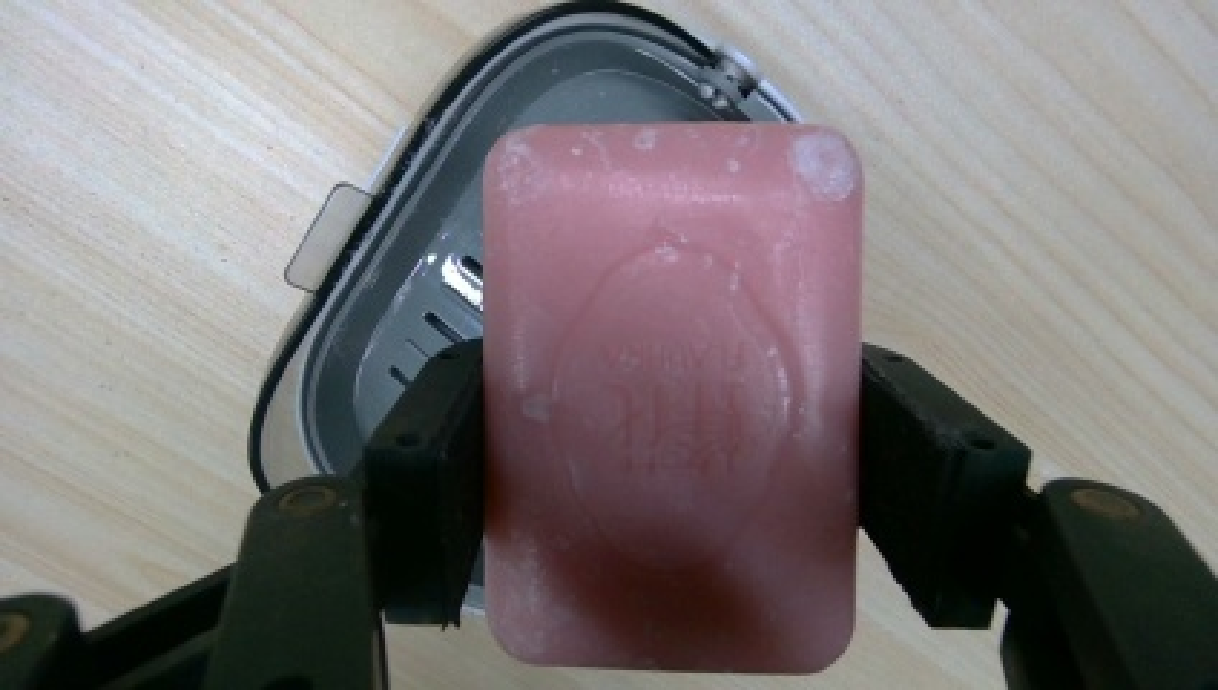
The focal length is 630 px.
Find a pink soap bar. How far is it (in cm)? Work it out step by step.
Location: (670, 323)
Endpoints: (486, 398), (857, 398)
Size in the image = 857 − 486 = 371 px
Actual size ≈ 4.9 cm
Depth = focal length × actual size ÷ size in the image = 630 × 4.9 ÷ 371 = 8.3 cm
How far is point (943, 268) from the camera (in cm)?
17.7
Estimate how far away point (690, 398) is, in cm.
8.0
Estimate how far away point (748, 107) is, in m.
0.116
